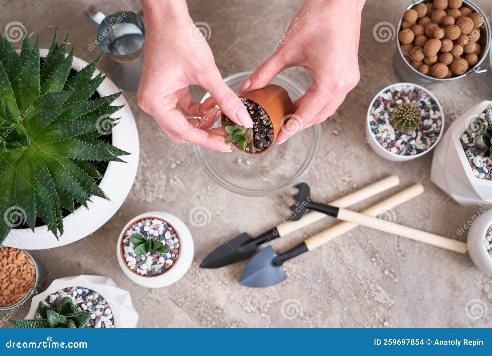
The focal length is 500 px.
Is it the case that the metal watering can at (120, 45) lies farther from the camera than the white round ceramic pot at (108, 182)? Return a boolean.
true
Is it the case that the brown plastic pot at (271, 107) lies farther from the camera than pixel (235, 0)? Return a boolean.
false
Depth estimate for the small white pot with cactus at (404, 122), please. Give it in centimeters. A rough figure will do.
55 cm
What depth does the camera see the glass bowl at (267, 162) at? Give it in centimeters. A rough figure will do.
58 cm
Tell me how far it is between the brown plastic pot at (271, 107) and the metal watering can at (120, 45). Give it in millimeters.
217 mm
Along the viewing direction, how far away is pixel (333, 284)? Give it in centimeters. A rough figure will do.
58 cm
